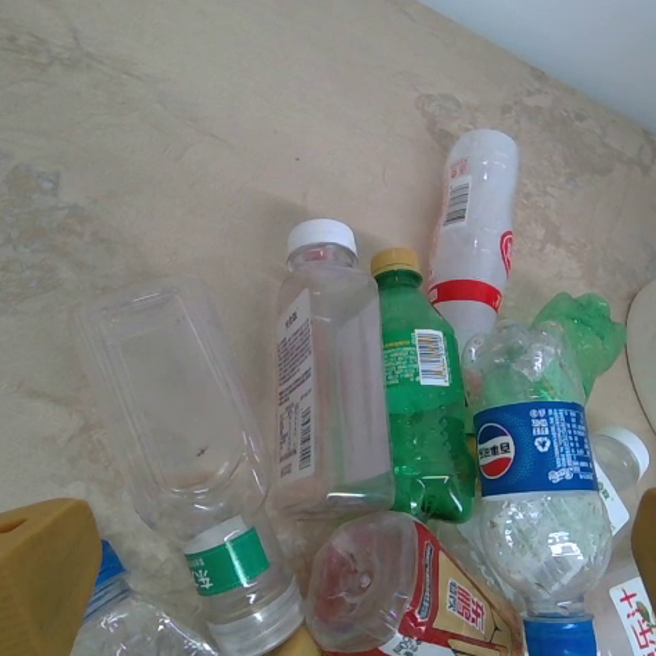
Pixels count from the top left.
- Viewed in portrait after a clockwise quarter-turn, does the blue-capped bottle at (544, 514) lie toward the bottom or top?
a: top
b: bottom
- b
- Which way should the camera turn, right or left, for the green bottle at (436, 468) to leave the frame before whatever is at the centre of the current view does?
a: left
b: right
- a
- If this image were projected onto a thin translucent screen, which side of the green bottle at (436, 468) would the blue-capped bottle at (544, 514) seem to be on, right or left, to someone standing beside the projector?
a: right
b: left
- a
